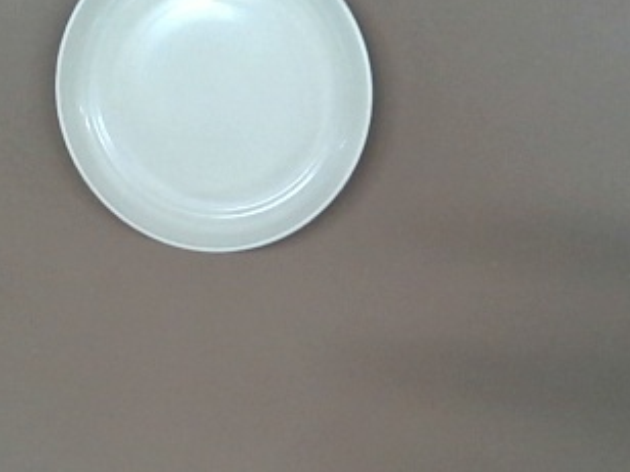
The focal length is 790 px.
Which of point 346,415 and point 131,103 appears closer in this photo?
point 131,103

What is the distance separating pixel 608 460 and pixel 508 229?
0.649 ft

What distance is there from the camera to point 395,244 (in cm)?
54.6

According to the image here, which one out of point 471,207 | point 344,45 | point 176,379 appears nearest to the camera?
point 344,45

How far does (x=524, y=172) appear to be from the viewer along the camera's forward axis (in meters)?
0.533

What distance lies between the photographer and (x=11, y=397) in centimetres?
58.2

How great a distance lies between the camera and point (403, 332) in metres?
0.564

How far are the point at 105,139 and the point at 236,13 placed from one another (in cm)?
11.8

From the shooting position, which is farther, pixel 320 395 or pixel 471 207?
pixel 320 395

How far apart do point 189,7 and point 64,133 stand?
0.112m

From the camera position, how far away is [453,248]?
1.795ft

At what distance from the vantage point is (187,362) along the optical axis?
1.878 feet

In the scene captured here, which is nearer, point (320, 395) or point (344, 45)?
point (344, 45)

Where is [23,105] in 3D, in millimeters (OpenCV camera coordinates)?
(-195, -87, 522)

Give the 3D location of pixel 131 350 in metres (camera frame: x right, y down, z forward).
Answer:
(-0.134, 0.084, 0.570)

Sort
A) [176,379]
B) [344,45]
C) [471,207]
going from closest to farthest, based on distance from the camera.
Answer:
[344,45], [471,207], [176,379]

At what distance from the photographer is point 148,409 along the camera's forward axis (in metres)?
0.583

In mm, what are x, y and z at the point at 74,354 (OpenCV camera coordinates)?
(-178, 88, 572)

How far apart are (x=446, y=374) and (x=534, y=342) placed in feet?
0.214

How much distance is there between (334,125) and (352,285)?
0.372 ft

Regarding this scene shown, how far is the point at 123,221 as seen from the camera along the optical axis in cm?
54.4

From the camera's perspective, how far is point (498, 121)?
524 millimetres

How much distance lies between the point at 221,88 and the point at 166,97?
36mm
